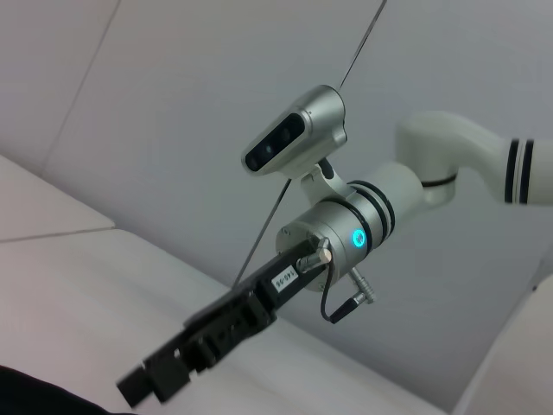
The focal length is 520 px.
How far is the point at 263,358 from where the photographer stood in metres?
0.630

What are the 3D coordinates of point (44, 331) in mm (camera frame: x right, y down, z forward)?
(-195, 105, 460)

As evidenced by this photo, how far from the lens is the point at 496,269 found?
2.572 ft

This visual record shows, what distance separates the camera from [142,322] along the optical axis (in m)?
0.567

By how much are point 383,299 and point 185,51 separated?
1.638ft

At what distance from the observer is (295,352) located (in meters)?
0.700

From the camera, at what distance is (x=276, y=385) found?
576mm

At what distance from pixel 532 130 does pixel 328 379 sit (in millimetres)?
449

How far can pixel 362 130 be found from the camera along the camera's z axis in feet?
2.609

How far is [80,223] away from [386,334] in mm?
492

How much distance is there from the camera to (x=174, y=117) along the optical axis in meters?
0.853

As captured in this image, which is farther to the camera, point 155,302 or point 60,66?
point 60,66

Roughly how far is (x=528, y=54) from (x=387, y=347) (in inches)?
18.66

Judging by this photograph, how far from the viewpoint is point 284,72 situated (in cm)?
81.2

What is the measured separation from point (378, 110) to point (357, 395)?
0.405m

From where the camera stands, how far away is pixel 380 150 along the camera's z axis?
0.794 m

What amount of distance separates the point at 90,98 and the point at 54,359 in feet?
1.825

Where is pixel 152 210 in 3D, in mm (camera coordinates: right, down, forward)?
(-197, 0, 878)

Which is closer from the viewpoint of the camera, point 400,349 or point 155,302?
point 155,302

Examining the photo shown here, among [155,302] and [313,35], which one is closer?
[155,302]

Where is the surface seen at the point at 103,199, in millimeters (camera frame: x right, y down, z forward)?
(-282, -19, 893)
